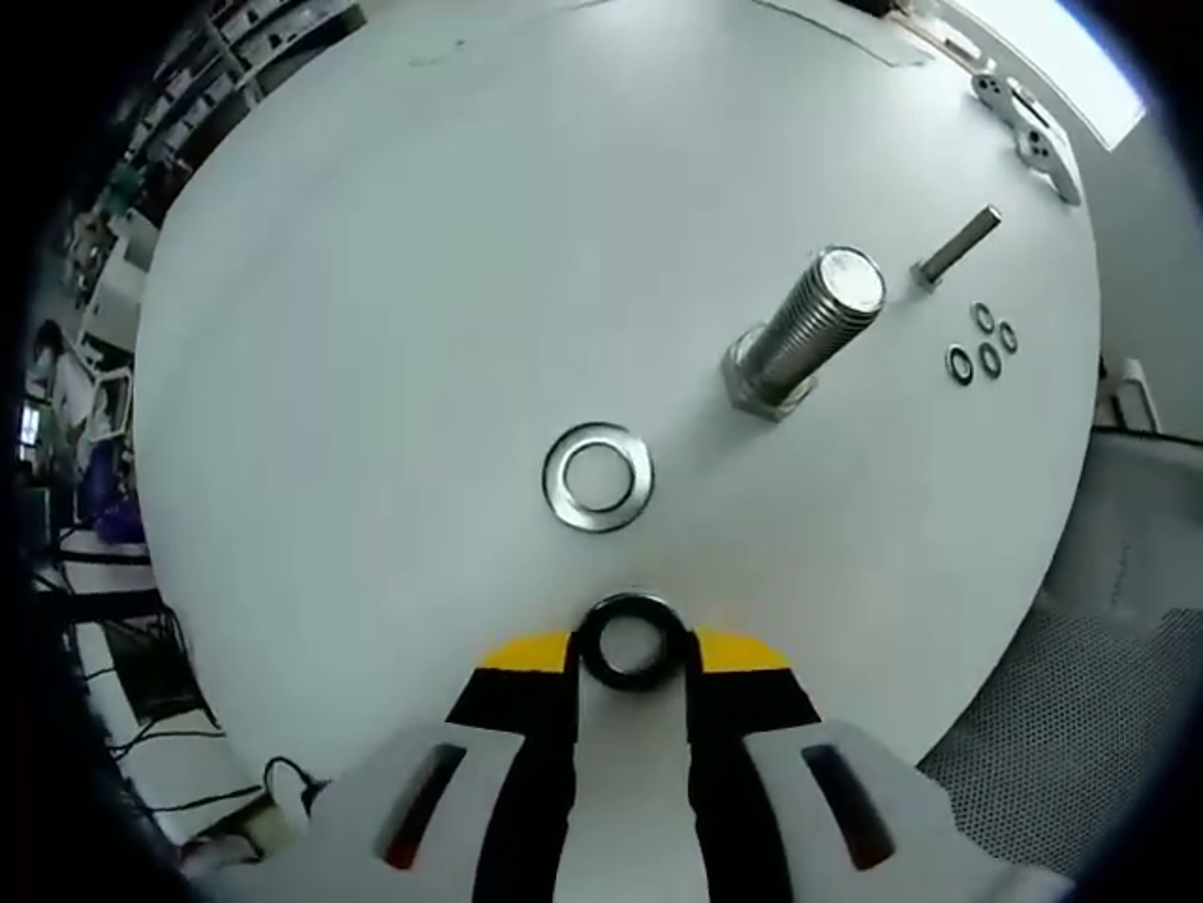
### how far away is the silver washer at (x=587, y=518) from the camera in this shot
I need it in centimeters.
approx. 12.8cm

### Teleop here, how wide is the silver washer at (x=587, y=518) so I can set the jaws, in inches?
approx. 1.4in

